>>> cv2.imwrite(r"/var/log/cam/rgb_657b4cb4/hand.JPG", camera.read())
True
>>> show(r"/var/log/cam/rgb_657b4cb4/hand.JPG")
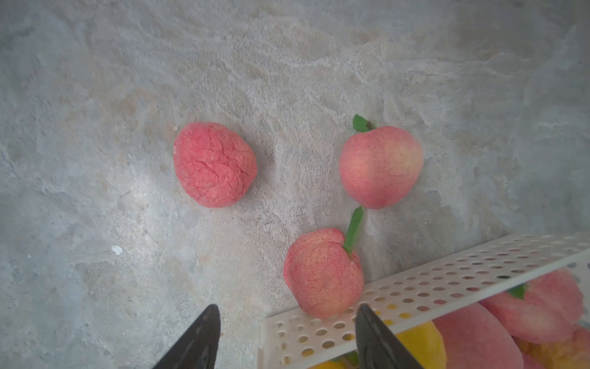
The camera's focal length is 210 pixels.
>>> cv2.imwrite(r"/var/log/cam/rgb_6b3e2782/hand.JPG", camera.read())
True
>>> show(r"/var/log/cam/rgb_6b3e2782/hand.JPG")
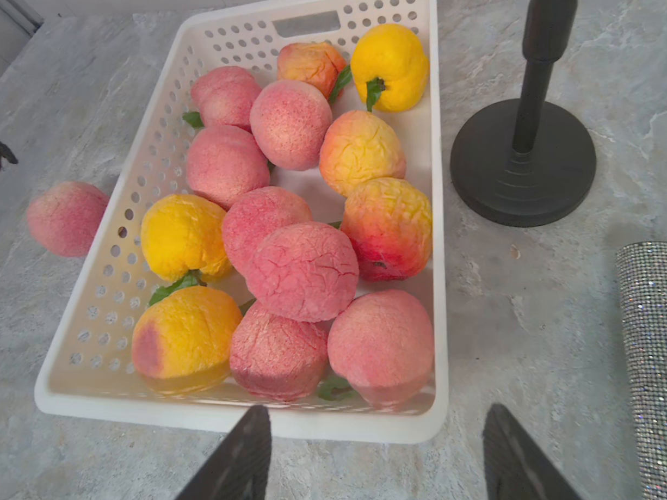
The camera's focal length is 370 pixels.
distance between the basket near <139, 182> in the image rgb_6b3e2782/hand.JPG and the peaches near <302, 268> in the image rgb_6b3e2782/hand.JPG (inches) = 8
